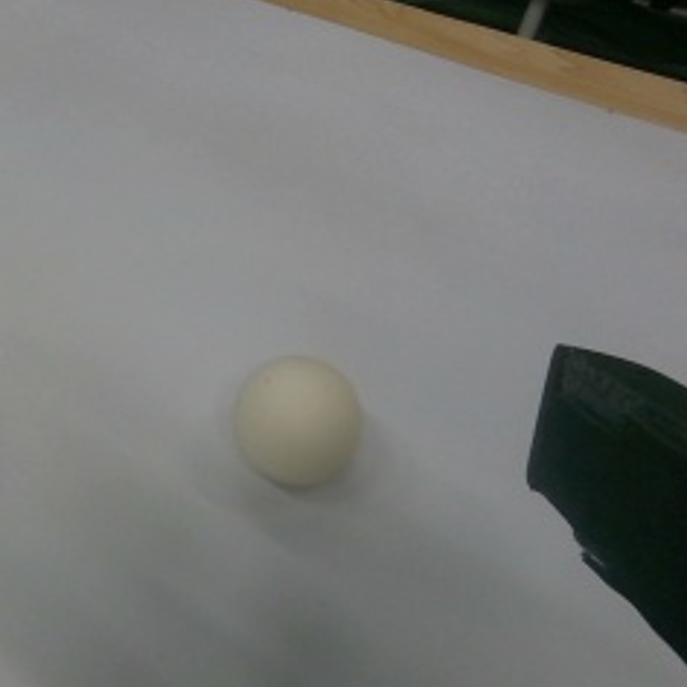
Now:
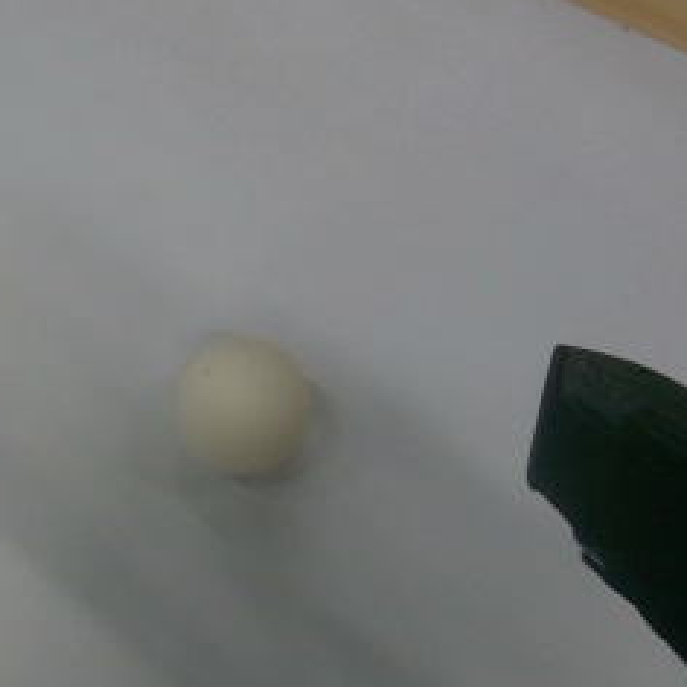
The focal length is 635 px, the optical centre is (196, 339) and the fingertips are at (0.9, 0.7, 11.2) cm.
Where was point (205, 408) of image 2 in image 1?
[263, 417]
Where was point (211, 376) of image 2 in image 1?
[270, 385]
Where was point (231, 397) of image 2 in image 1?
[288, 404]
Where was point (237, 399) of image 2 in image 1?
[294, 406]
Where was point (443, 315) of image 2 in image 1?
[478, 346]
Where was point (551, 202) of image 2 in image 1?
[565, 250]
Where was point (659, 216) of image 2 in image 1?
[670, 259]
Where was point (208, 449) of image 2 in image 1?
[263, 457]
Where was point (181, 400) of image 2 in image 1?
[242, 412]
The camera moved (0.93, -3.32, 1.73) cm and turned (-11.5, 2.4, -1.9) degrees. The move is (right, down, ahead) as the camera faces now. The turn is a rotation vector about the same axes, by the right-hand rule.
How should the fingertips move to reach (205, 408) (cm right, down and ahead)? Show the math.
In image 1: (263, 417)
Lens distortion: small
Corrected for the turn = (263, 417) rotated by (11.5, -2.4, 1.9) degrees = (235, 291)
Shift in y = 291 − 408 = -117 px
Pixels from centre = 291 − 339 = -48 px
Depth = (focal length × move down − pixels from centre × move ahead) ÷ shift = (635 × (-3.32) − (-48) × 1.73) ÷ (-117) = (-2108.2 − (-83.04)) ÷ (-117) = -2025.16 ÷ (-117) = 17.3 cm
Right of the camera = (x − centre x) × depth ÷ focal length = (205 − 196) × 17.3 ÷ 635 = 0.2 cm
Down from the camera = (y − centre y) × depth ÷ focal length = (408 − 339) × 17.3 ÷ 635 = 1.9 cm
From the fingertips = (right, down, depth) − fingertips = (0.2, 1.9, 17.3) − (0.9, 0.7, 11.2) = (-0.7, 1.2, 6.1) cm
Would the fingertips close on that exact spot? no
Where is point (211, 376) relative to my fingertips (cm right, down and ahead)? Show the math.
In image 1: (270, 385)
Lens distortion: small
Corrected for the turn = (270, 385) rotated by (11.5, -2.4, 1.9) degrees = (244, 259)
Shift in y = 259 − 376 = -117 px
Pixels from centre = 259 − 339 = -80 px
Depth = (focal length × move down − pixels from centre × move ahead) ÷ shift = (635 × (-3.32) − (-80) × 1.73) ÷ (-117) = (-2108.2 − (-138.4)) ÷ (-117) = -1969.8 ÷ (-117) = 16.8 cm
Right of the camera = (x − centre x) × depth ÷ focal length = (211 − 196) × 16.8 ÷ 635 = 0.4 cm
Down from the camera = (y − centre y) × depth ÷ focal length = (376 − 339) × 16.8 ÷ 635 = 1.0 cm
From the fingertips = (right, down, depth) − fingertips = (0.4, 1.0, 16.8) − (0.9, 0.7, 11.2) = (-0.5, 0.3, 5.6) cm
Would the fingertips close on that exact spot? no
